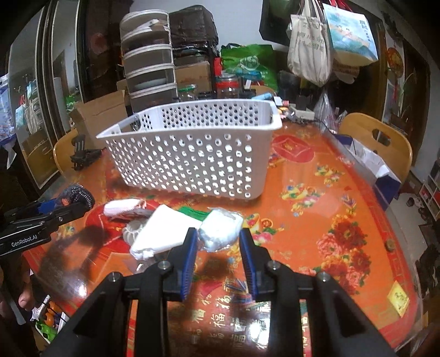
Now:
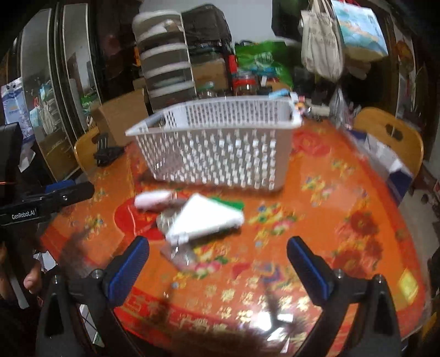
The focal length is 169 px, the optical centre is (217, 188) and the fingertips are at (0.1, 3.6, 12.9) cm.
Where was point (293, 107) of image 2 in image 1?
[275, 109]
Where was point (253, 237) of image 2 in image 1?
[225, 252]
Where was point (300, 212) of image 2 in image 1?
[279, 223]
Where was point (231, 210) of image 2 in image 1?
[201, 221]
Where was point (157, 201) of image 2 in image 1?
[124, 211]
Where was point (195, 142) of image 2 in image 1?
[164, 146]
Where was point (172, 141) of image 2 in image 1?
[141, 144]
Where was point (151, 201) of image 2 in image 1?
[118, 210]
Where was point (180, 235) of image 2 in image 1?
[145, 249]
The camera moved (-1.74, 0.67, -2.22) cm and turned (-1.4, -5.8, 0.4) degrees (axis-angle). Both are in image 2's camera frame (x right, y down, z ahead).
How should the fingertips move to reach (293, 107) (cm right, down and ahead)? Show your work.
Same point in image 1: (275, 109)
Lens distortion: too large to triangulate
Depth by eye ≈ 25.8 cm
Right of the camera ≈ 13.7 cm
Down from the camera ≈ -14.7 cm
From the fingertips = (right, down, depth) − fingertips = (13.7, -14.7, 25.8) − (0.1, 3.6, 12.9) = (13.6, -18.3, 12.9) cm
Would closing now pinch that exact spot? no
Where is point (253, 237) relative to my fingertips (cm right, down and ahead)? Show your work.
Same point in image 1: (225, 252)
Lens distortion: small
Without the rotation = (225, 252) rotated by (1.4, 5.8, -0.4) degrees = (243, 248)
Parallax in y = 248 − 237 = 11 px
Pixels from centre = 248 − 188 = 60 px
Depth = (focal length × move down − pixels from centre × move ahead) / parallax = (169 × 0.67 − 60 × (-2.22)) / 11 = (113.23 − (-133.2)) / 11 = 246.43 / 11 = 22.4 cm
Right of the camera ≈ 4.9 cm
Down from the camera ≈ 6.8 cm
From the fingertips = (right, down, depth) − fingertips = (4.9, 6.8, 22.4) − (0.1, 3.6, 12.9) = (4.8, 3.2, 9.5) cm
Would closing now pinch that exact spot? no
